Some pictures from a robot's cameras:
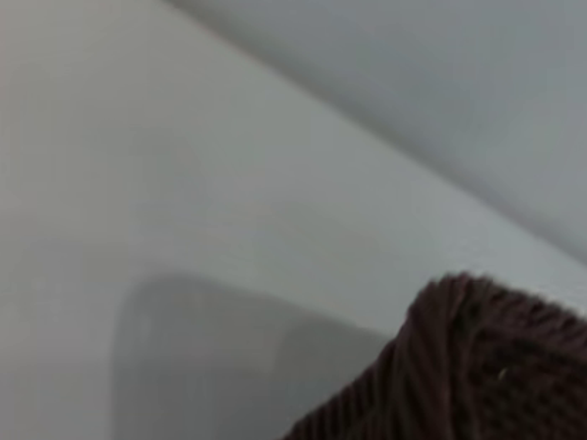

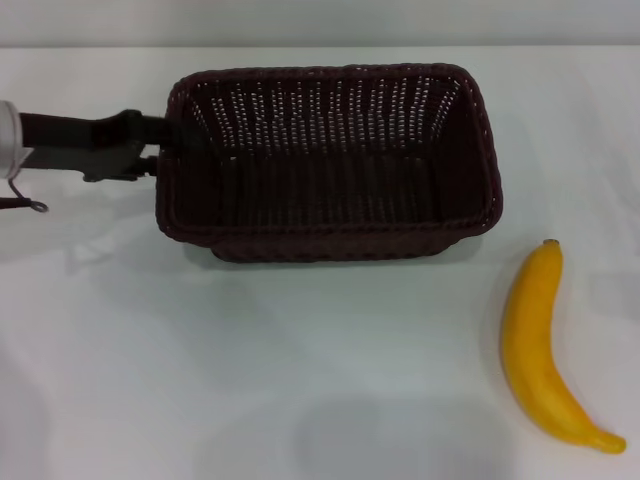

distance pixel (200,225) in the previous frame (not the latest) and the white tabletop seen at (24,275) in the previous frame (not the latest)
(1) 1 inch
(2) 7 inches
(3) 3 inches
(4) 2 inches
(3) 3 inches
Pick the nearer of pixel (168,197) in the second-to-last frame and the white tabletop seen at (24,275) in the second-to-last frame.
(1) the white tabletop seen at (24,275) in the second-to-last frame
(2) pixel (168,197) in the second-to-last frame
(1) the white tabletop seen at (24,275) in the second-to-last frame
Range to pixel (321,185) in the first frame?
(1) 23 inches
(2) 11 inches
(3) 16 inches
(3) 16 inches
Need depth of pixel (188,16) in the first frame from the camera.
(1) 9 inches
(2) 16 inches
(2) 16 inches
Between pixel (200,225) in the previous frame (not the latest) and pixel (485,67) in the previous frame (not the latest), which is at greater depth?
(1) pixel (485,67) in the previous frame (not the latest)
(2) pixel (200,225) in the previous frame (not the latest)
(1) pixel (485,67) in the previous frame (not the latest)
